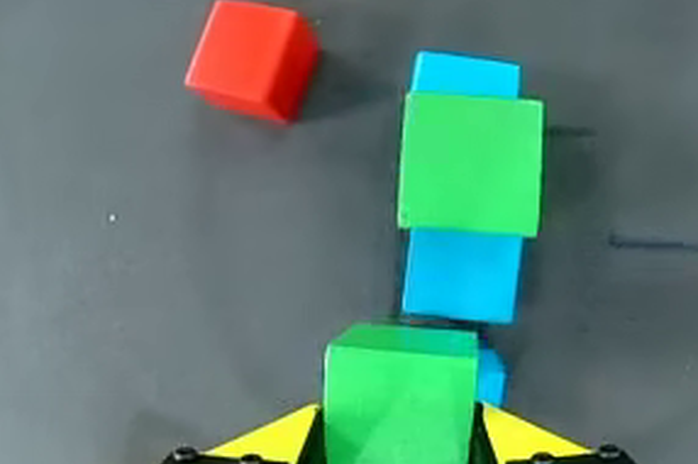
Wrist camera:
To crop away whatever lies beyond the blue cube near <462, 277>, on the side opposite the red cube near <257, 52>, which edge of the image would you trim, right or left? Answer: right
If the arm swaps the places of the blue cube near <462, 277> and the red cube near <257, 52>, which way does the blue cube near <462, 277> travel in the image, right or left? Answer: left
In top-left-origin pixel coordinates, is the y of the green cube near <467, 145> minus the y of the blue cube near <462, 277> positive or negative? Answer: negative
